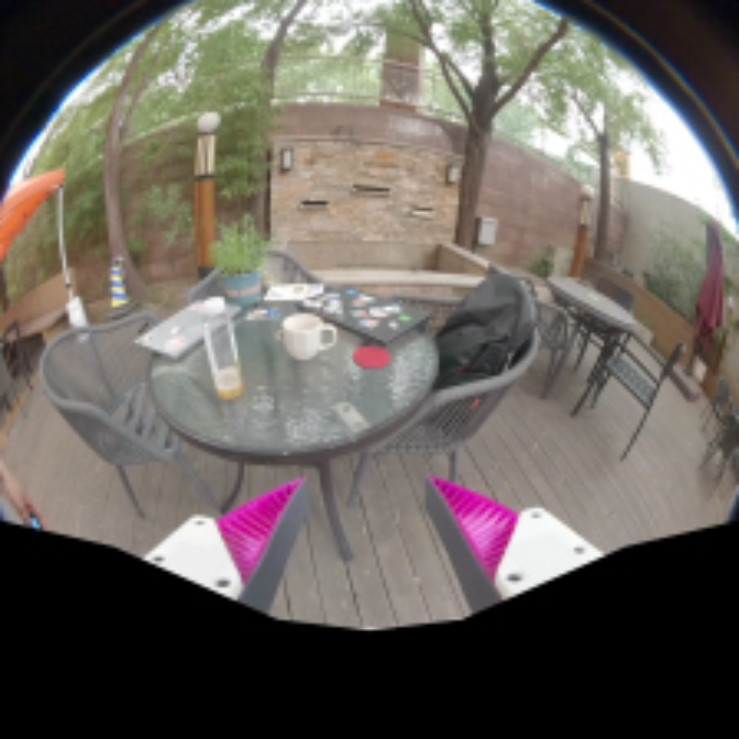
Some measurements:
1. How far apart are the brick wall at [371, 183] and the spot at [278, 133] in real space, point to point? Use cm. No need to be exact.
My estimate is 138 centimeters.
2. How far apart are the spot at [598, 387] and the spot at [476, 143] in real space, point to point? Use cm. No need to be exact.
My estimate is 353 centimeters.
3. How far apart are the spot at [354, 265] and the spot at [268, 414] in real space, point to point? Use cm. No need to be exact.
My estimate is 361 centimeters.
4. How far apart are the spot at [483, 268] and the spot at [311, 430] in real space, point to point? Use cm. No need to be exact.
My estimate is 314 centimeters.
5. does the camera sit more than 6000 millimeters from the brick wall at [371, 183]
no
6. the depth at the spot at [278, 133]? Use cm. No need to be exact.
240 centimeters, roughly.
